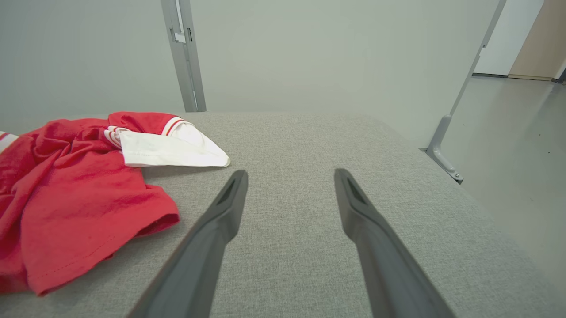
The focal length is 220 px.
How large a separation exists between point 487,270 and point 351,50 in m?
0.69

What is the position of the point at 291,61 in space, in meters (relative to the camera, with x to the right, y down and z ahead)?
(0.031, -0.320, 0.717)

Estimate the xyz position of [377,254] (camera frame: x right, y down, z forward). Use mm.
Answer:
(29, 30, 66)

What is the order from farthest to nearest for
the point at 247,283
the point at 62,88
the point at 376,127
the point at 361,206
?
the point at 62,88 > the point at 376,127 > the point at 247,283 > the point at 361,206

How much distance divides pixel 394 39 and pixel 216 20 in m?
0.57

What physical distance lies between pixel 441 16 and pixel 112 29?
39.90 inches

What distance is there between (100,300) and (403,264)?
0.22 m

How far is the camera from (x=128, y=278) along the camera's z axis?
0.18m

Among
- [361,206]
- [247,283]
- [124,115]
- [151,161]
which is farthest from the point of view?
[124,115]

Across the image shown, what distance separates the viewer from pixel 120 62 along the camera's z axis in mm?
657

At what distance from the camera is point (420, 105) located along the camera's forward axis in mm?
850

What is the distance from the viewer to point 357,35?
0.69m

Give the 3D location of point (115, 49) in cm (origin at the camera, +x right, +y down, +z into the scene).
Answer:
(-50.3, -32.9, 63.6)

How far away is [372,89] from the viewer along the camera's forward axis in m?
0.80

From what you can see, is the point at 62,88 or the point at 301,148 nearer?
the point at 301,148

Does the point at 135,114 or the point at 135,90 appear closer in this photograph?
the point at 135,114

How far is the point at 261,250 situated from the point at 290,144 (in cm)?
19.1

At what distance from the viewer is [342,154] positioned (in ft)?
1.13

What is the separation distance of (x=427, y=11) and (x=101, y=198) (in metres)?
0.93

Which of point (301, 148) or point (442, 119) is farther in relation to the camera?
point (442, 119)

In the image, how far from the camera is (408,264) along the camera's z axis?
6.1 cm

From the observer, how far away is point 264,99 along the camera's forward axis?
2.555 feet

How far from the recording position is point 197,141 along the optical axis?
31.4 centimetres
